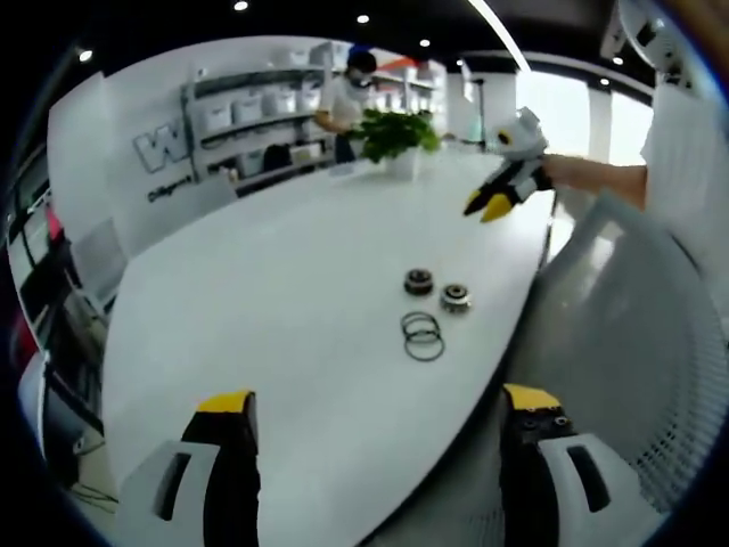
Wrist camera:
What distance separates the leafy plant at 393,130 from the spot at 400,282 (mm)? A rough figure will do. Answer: 714 mm.
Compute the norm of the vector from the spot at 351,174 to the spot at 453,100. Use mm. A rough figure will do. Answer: 4593 mm.
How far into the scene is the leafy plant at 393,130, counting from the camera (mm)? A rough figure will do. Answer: 791 mm.
